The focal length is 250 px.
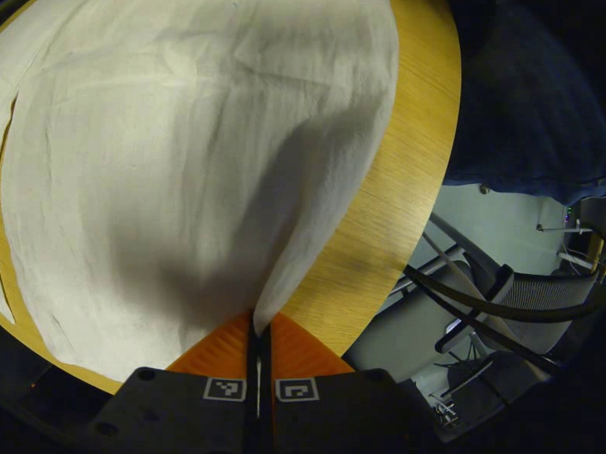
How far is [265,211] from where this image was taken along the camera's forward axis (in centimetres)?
12.8

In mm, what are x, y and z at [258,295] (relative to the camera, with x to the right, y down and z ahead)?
(-25, 47, 141)

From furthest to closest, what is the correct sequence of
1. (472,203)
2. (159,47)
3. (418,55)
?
1. (472,203)
2. (418,55)
3. (159,47)

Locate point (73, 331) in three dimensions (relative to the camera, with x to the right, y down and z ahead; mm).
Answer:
(-178, 105, 116)

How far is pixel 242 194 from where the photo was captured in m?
0.122

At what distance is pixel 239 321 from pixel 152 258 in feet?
0.211

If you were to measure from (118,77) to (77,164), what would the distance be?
0.064 meters

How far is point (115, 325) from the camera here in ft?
0.409

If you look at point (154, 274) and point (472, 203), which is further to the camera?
point (472, 203)

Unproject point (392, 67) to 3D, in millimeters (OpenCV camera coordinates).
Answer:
(64, -112, 119)

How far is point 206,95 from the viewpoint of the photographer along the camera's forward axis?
0.336 feet

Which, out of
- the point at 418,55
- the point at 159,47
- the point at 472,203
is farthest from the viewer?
the point at 472,203

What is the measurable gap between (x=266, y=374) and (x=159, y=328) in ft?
0.322

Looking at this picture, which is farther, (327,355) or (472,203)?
(472,203)

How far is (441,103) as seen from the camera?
0.451ft

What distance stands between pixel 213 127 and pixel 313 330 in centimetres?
15.7

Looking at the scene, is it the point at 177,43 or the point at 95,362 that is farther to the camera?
the point at 95,362

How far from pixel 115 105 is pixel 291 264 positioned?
14.3 centimetres

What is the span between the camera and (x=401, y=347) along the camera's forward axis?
538 millimetres

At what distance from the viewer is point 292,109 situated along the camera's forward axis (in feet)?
0.381

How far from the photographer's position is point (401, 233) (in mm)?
153

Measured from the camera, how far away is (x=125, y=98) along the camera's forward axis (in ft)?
0.295

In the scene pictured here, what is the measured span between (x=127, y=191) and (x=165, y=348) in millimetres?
130
